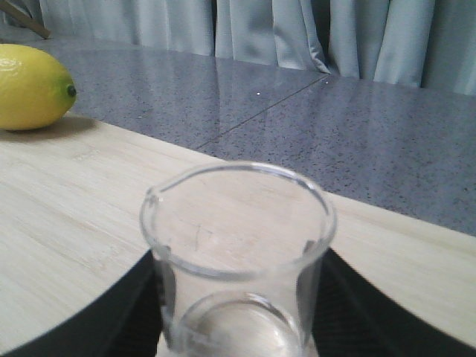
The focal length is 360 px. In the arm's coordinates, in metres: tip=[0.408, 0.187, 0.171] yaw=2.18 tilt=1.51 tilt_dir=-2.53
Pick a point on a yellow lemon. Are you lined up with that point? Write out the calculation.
Yellow lemon: pixel (37, 85)
Going straight down, the gripper lands at: (243, 332)
Offset right in the image ≈ -0.139 m
Offset up in the image ≈ 0.163 m
Image right, in the arm's axes = (cos(yaw), sin(yaw)) = (cos(2.18), sin(2.18)) = (-0.572, 0.820)
Image up, in the arm's axes = (-sin(yaw), cos(yaw)) = (-0.820, -0.572)
Move = offset right × image right + offset up × image up = -0.139 × (-0.572, 0.820) + 0.163 × (-0.820, -0.572) = (-0.054, -0.207) m
New position = tip + move = (0.408, 0.187) + (-0.054, -0.207) = (0.354, -0.020) m
Distance to move = √((-0.054)² + (-0.207)²) = 0.214 m
Lined up (within 0.02 m)? 0.214 ≥ 0.02, so no
